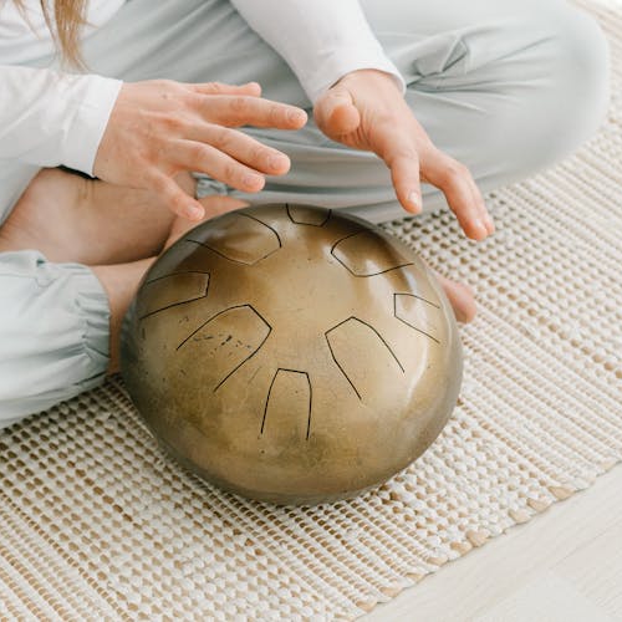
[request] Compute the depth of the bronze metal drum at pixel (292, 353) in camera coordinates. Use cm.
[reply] About 153.7 cm.
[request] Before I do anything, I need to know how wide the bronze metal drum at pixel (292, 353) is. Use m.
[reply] About 0.300 m.
